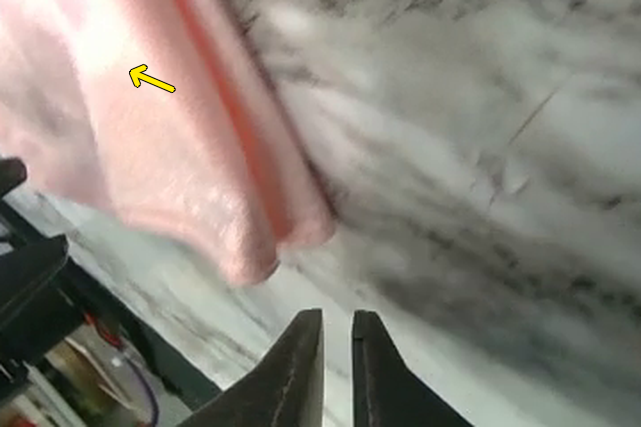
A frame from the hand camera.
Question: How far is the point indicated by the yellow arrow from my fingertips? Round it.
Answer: 7 centimeters

